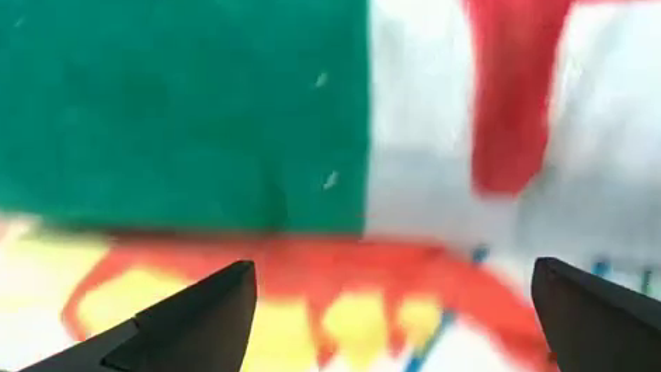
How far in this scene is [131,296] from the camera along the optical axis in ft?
0.72

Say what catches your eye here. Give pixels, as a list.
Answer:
- roll [326, 103]

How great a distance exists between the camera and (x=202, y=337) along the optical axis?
7.8 cm

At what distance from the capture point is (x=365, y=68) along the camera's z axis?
17.6 cm

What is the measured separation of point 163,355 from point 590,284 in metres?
0.08

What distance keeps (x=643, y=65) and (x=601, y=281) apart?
10.8cm

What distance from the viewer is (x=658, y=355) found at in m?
0.07

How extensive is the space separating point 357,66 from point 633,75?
0.327 feet

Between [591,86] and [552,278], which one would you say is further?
[591,86]

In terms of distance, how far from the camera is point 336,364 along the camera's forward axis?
20.4cm

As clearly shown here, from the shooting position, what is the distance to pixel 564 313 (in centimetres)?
9.0

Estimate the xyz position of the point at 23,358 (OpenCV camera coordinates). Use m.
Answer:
(-0.145, 0.082, 0.219)

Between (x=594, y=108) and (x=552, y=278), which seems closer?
(x=552, y=278)

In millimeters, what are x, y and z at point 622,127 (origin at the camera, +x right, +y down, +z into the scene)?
(106, -22, 159)

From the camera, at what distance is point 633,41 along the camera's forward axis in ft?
0.51

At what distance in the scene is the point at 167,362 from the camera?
67 mm

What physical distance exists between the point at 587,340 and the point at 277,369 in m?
0.16
